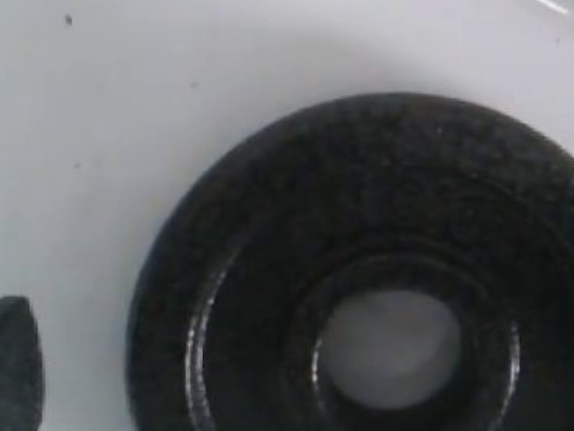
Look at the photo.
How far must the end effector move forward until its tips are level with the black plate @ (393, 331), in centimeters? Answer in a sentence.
Along the tool axis, the black plate @ (393, 331) sits beyond the tool tip by 2.3 centimeters.
